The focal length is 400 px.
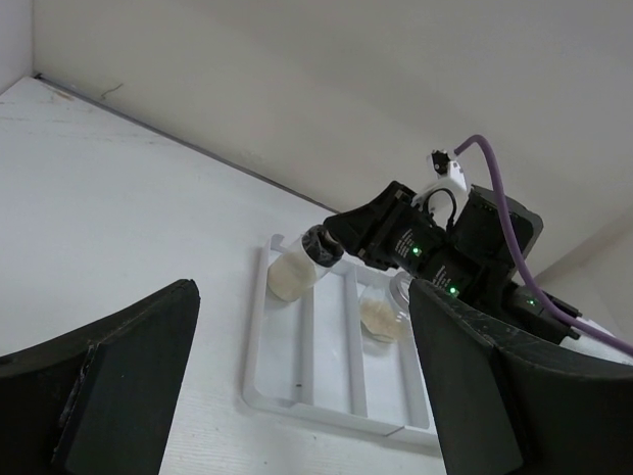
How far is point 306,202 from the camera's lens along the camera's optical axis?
0.785 meters

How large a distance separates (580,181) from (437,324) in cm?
85.6

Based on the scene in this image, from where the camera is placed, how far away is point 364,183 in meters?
0.798

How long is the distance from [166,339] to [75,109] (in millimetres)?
648

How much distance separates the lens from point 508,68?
641 millimetres

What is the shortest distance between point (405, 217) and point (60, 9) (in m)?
0.573

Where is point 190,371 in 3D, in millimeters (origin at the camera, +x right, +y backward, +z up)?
(-146, -460, -155)

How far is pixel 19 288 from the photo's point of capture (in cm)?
42.1

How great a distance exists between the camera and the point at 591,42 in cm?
61.4

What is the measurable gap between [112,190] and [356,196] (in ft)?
1.479

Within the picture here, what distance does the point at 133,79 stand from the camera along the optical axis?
643 millimetres

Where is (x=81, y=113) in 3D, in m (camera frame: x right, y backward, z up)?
(-0.369, -0.624, 0.193)

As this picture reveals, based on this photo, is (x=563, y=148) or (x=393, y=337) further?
(x=563, y=148)

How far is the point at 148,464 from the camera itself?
4.17 inches

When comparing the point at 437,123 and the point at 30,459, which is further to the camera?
the point at 437,123

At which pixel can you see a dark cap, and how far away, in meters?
(318, 247), 0.520 meters

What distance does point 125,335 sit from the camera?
93 millimetres

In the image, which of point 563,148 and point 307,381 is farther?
point 563,148
